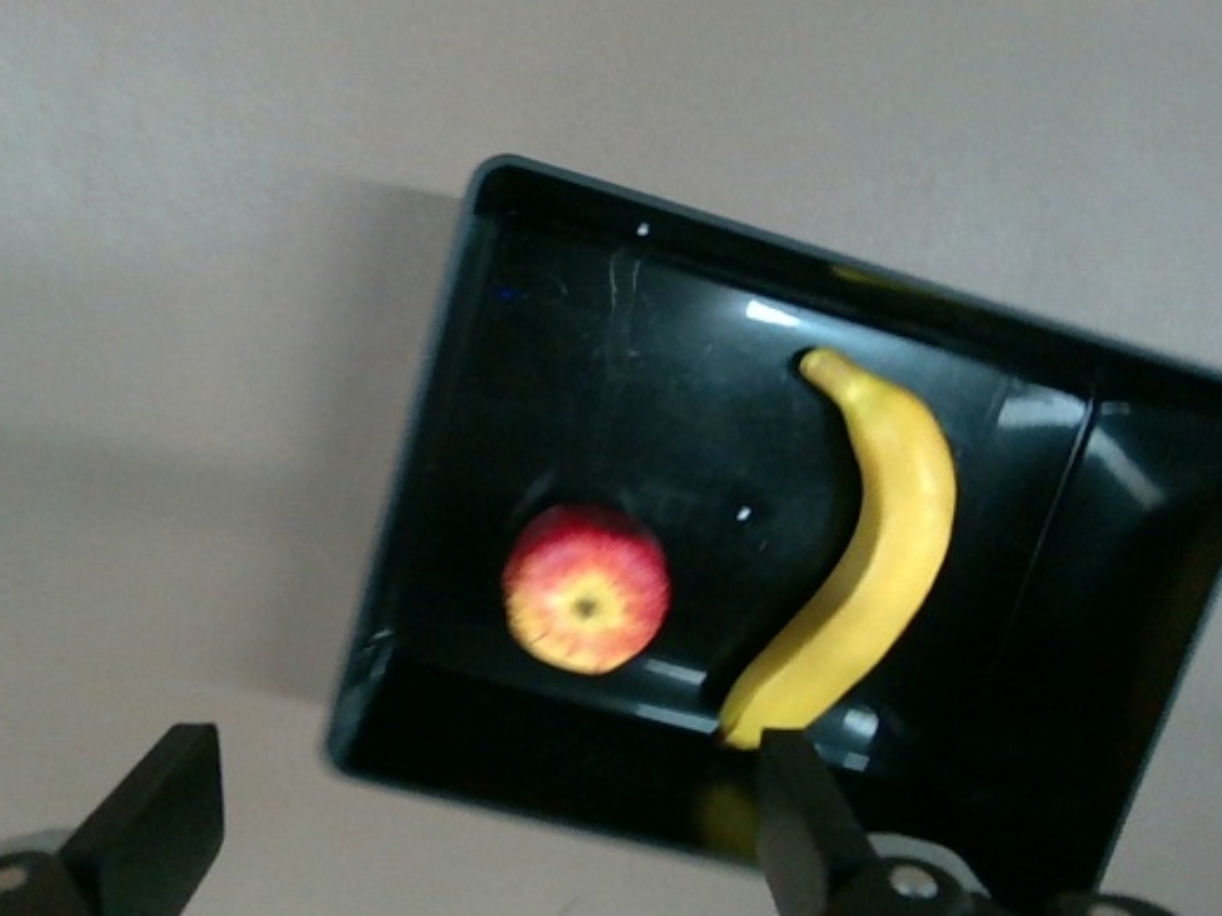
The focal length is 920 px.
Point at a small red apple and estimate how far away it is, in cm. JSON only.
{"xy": [582, 575], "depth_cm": 37.7}
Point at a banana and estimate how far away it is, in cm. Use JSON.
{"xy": [872, 596], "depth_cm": 40.6}
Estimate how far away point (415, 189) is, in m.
0.411
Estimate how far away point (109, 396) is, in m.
0.421
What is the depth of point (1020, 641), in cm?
44.5
